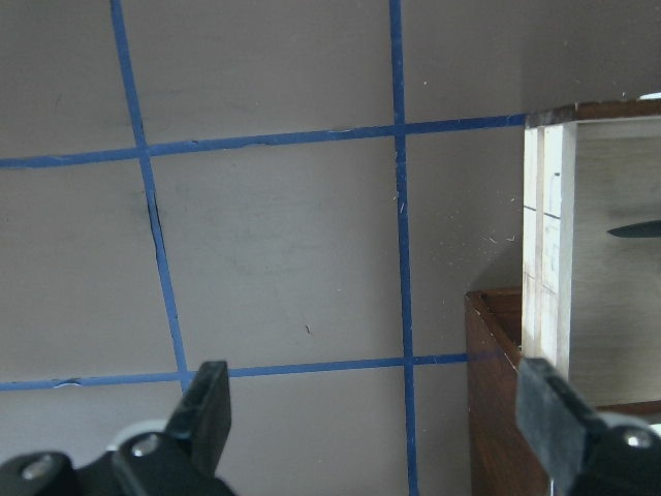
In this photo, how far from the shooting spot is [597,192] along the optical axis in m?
0.34

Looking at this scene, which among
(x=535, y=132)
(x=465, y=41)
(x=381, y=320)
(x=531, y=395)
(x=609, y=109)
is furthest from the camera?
(x=381, y=320)

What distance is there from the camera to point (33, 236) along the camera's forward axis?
46.8cm

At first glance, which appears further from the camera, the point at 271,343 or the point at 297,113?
the point at 271,343

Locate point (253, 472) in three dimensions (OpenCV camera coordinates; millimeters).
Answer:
(-96, 255, 543)

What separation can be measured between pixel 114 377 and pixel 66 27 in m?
0.34

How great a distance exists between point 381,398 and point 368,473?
0.10 m

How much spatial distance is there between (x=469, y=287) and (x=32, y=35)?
0.46m

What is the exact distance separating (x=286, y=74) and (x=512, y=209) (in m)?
0.24

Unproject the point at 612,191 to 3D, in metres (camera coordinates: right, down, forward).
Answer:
(0.191, -0.038, 0.335)

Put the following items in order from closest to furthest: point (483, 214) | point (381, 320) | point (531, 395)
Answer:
point (531, 395) < point (483, 214) < point (381, 320)

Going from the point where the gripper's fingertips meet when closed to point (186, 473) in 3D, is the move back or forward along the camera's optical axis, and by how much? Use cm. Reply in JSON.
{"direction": "back", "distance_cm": 7.6}

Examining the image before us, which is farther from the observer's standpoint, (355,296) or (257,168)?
(355,296)

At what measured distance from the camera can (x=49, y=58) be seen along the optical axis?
1.388 feet

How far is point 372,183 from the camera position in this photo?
1.483ft

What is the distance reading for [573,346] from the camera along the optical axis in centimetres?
35.9

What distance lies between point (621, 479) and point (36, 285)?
534mm

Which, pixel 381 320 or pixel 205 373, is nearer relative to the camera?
pixel 205 373

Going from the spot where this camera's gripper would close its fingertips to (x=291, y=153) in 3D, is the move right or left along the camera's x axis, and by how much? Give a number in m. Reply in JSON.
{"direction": "left", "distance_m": 0.055}

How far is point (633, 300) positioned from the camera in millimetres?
350

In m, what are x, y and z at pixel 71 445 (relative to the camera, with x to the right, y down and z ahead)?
(-0.298, 0.222, 0.536)

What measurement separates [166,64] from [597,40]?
0.38 metres

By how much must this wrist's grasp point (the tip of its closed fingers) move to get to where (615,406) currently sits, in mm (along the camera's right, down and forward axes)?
(169, 66, 155)

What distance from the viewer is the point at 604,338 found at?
0.36 m

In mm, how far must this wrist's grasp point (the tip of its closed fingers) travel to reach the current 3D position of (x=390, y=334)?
342

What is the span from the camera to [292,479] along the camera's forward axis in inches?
21.47

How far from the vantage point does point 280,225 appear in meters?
0.46
